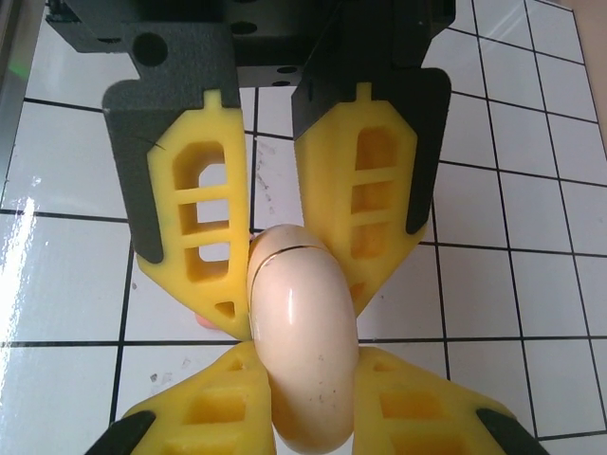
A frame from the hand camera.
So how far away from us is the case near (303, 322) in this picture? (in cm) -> The case near (303, 322) sits about 7.6 cm away.
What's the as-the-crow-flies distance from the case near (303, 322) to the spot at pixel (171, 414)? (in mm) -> Close to 29 mm.
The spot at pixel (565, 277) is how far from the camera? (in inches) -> I'd say 17.6 in.
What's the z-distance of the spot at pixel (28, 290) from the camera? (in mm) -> That's 283 mm.
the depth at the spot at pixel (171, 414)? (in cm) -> The camera is 6.2 cm from the spot at pixel (171, 414).
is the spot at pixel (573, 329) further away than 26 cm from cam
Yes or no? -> Yes.
